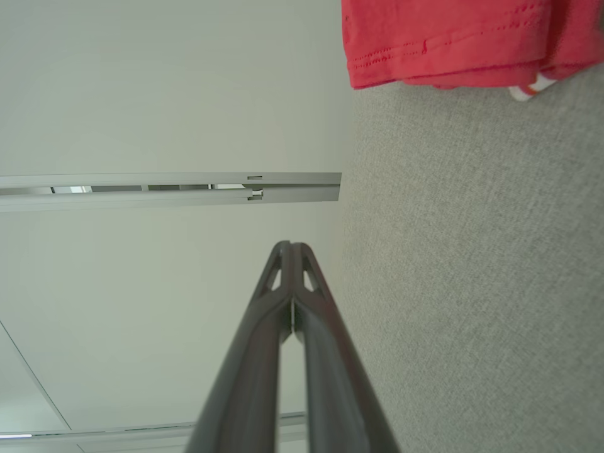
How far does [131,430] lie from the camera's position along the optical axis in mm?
927

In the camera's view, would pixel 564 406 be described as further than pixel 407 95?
No

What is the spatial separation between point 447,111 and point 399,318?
0.525 ft

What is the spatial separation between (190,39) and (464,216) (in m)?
0.522

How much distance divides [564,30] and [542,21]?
0.011 meters

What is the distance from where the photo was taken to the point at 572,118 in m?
0.122

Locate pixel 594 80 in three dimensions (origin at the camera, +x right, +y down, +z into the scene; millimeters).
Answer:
(106, -53, 114)

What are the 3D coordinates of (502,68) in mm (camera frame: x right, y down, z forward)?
(74, -58, 117)

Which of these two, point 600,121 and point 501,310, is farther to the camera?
point 501,310

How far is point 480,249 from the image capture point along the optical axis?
0.563 feet

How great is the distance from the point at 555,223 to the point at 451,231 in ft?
0.210

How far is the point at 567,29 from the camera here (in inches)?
4.13

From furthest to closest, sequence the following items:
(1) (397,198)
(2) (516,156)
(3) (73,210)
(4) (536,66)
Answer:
(3) (73,210) > (1) (397,198) > (2) (516,156) > (4) (536,66)

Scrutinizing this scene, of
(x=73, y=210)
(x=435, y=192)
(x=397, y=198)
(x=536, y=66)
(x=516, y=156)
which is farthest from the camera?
(x=73, y=210)

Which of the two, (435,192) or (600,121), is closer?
(600,121)

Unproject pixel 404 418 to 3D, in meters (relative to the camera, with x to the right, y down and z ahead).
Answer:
(0.084, 0.157, 0.257)

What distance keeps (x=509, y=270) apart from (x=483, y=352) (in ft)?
0.165

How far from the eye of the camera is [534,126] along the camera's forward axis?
0.453ft

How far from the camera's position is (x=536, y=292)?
0.462 ft

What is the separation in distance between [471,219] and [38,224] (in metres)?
0.757

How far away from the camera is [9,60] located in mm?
460

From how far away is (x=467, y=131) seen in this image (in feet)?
0.585

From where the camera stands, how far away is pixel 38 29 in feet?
1.479
